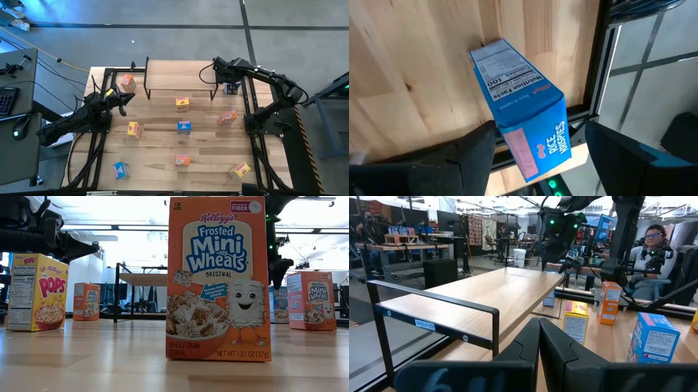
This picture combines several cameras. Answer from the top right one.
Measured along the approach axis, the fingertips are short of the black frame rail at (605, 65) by fifteen centimetres.
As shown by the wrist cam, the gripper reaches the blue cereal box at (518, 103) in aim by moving up.
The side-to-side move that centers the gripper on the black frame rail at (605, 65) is ten centimetres right.
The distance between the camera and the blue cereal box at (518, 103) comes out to eleven centimetres.
